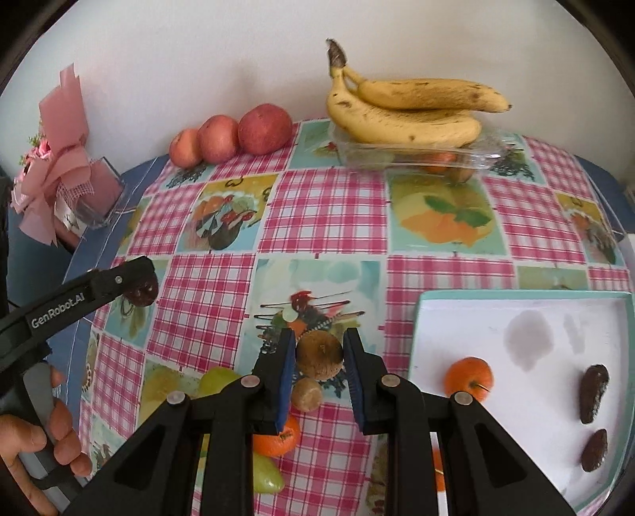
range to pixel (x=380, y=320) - 18.7 cm.
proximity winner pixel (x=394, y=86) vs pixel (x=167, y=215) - Pixel (x=394, y=86).
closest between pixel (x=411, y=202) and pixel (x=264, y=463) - Pixel (x=264, y=463).
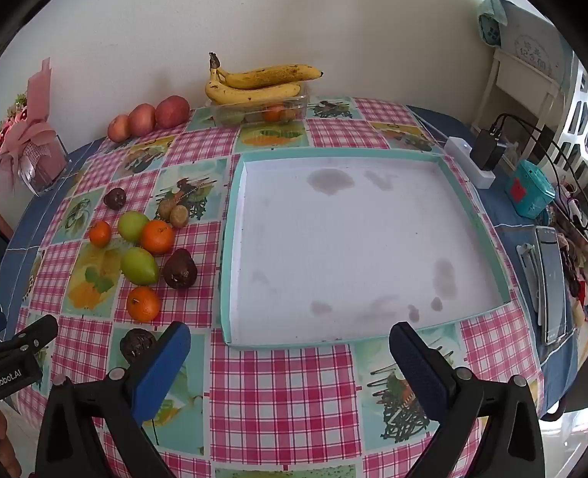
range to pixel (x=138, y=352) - 15.0 cm.
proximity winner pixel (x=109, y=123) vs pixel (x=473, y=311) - Pixel (x=473, y=311).
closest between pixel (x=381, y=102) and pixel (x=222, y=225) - Pixel (x=222, y=225).
